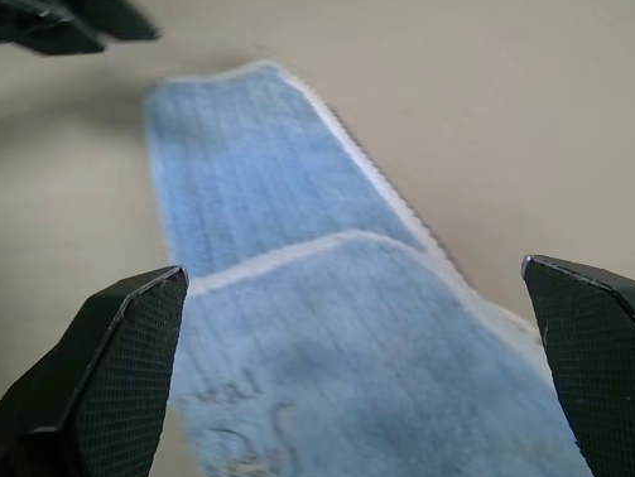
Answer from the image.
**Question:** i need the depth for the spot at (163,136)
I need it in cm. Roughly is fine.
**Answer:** That's 31 cm.

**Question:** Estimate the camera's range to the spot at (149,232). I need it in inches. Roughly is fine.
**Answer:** Somewhere near 10 in.

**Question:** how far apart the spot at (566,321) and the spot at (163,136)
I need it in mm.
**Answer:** The distance is about 270 mm.

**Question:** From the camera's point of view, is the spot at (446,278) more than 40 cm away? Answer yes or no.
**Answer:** no

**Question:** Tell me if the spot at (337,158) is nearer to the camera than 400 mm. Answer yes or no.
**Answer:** yes

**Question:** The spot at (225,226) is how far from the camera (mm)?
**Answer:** Roughly 237 mm.

